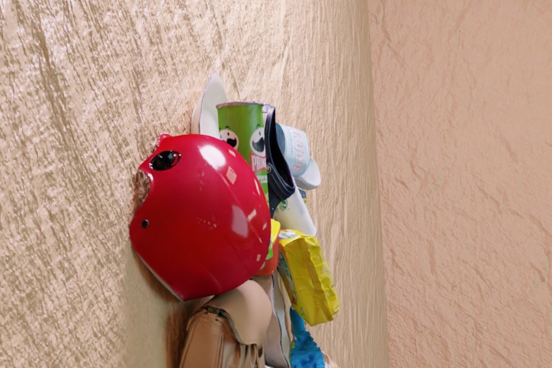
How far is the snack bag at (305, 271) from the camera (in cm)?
126.7
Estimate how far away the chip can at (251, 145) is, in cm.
104.8
